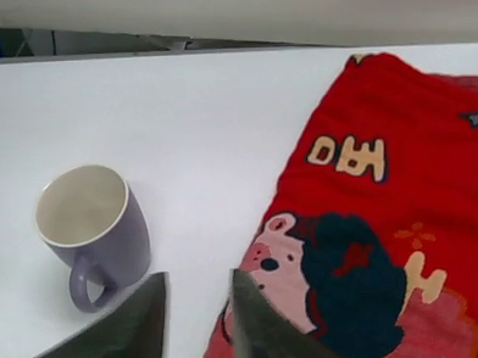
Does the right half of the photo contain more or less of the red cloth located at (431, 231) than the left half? more
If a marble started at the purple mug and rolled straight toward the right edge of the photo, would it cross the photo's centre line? yes
